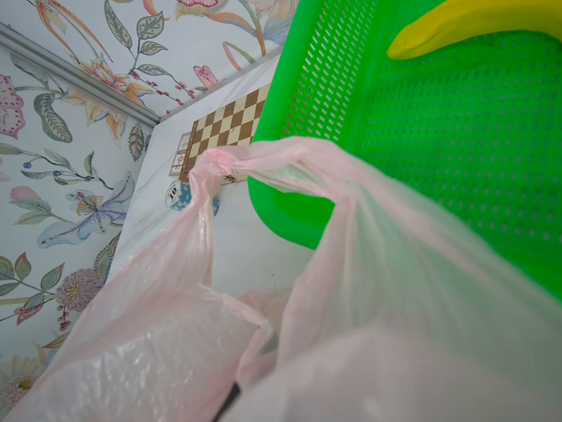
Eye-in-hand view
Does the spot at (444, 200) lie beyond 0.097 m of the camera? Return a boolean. true
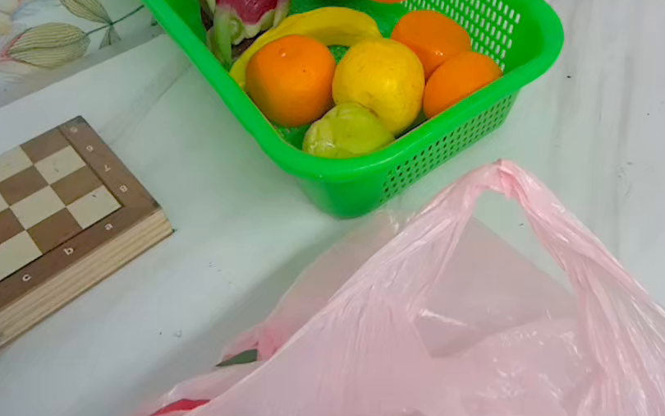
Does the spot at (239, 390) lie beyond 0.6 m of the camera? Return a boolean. false
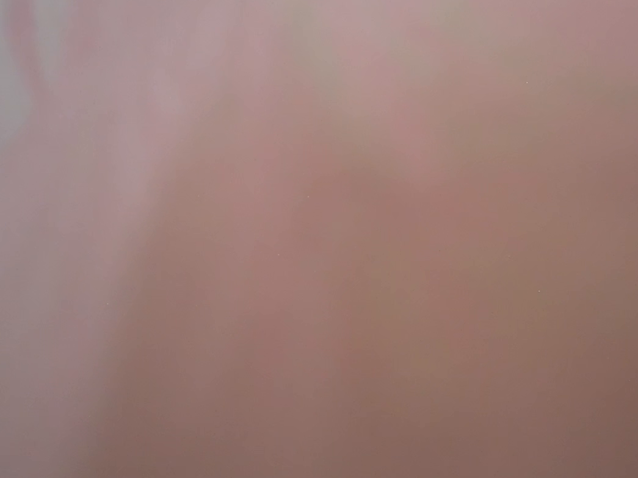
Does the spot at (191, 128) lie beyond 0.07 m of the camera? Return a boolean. true
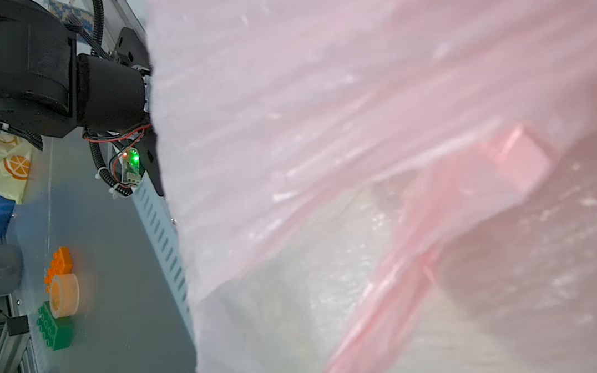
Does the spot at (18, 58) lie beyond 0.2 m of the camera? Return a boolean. true
